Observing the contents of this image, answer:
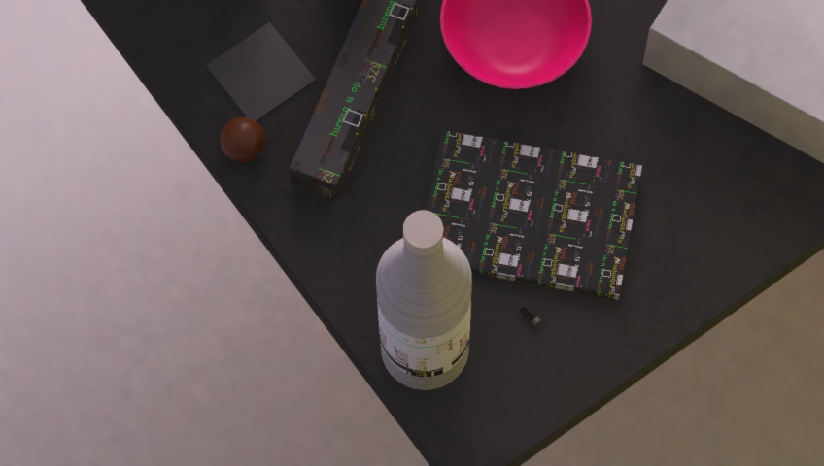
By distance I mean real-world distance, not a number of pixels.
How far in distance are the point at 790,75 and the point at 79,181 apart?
3.297ft

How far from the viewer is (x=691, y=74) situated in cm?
214.1

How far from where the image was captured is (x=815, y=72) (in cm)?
209.2

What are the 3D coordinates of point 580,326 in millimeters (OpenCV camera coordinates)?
(146, 81, 2098)

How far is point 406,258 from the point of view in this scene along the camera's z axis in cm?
184.8

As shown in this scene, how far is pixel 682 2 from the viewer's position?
6.940 ft

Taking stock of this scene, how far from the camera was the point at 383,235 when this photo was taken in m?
2.128

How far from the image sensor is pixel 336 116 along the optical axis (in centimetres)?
212.3

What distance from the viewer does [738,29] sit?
210.6 centimetres

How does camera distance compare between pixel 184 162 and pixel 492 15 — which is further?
pixel 184 162

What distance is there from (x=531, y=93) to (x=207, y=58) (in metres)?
0.293

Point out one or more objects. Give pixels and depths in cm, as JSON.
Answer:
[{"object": "book", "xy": [535, 212], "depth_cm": 212.1}, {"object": "bowl", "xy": [516, 38], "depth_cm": 218.6}]

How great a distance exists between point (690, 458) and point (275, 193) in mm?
744

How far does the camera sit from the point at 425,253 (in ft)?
5.962

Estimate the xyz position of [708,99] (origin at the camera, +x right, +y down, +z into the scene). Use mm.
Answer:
(265, -119, 2166)

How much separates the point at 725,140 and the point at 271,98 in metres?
0.406
